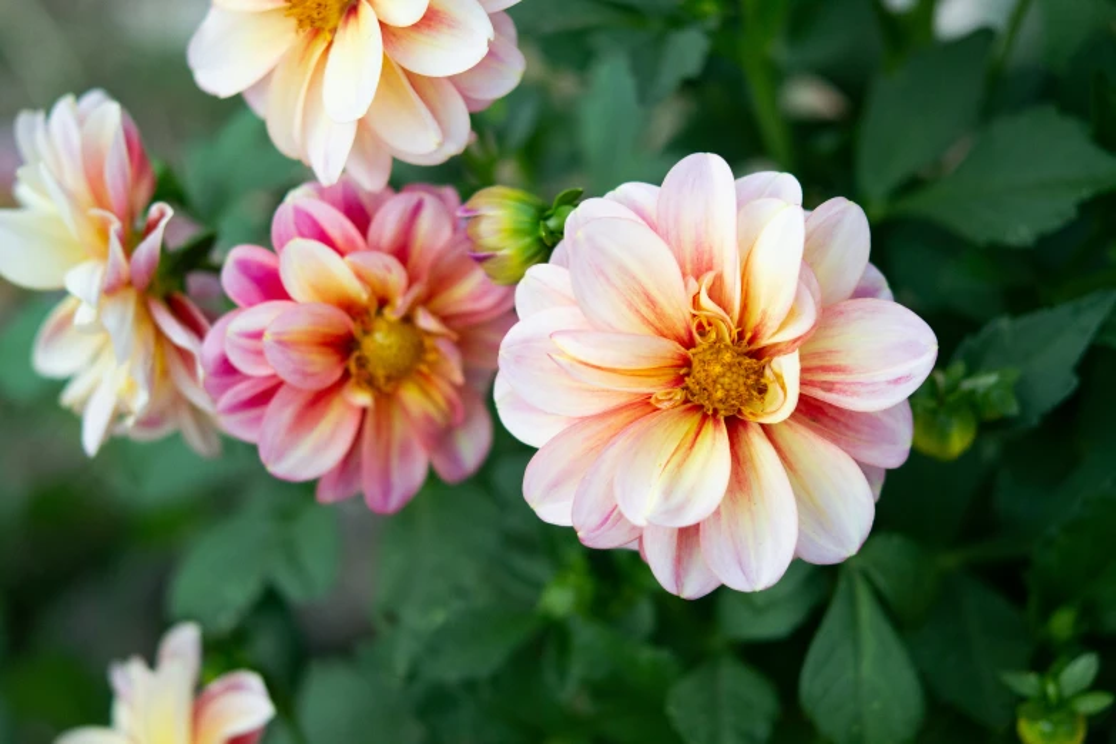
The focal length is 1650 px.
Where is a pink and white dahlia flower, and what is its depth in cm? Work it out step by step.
Pixel: (710, 378)
Opposite edges: (616, 194), (813, 562)
Size in the image = sqrt((813 - 616)^2 + (562 - 194)^2) = 417 px
Real size: about 8.3 cm
Depth = focal length * real size / size in the image = 1650 * 8.3 / 417 = 32.8 cm
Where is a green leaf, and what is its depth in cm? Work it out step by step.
Pixel: (920, 113)
Opposite edges: (860, 186), (987, 33)
Size in the image = sqrt((987 - 860)^2 + (186 - 33)^2) = 199 px
Real size: about 5.5 cm
Depth = focal length * real size / size in the image = 1650 * 5.5 / 199 = 45.6 cm
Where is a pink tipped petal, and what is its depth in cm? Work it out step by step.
Pixel: (751, 516)
Opposite edges: (747, 590), (757, 425)
Size in the image = sqrt((757 - 747)^2 + (590 - 425)^2) = 165 px
Real size: about 3.3 cm
Depth = focal length * real size / size in the image = 1650 * 3.3 / 165 = 33.0 cm
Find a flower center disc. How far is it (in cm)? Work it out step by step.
Pixel: (724, 378)
Opposite edges: (690, 368), (766, 392)
Size in the image = sqrt((766 - 690)^2 + (392 - 368)^2) = 80 px
Real size: about 1.6 cm
Depth = focal length * real size / size in the image = 1650 * 1.6 / 80 = 33.0 cm
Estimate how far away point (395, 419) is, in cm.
39.5
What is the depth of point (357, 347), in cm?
39.1
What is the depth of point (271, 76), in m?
0.39
